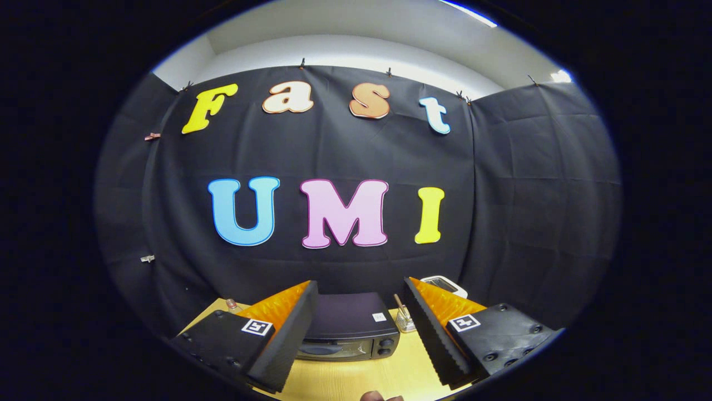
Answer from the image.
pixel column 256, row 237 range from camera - 65.4 centimeters
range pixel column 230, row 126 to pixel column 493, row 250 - 153.1 centimeters
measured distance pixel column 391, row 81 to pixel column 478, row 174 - 80.6 centimeters
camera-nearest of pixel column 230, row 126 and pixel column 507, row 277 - pixel column 230, row 126
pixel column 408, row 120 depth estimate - 81.5 centimeters
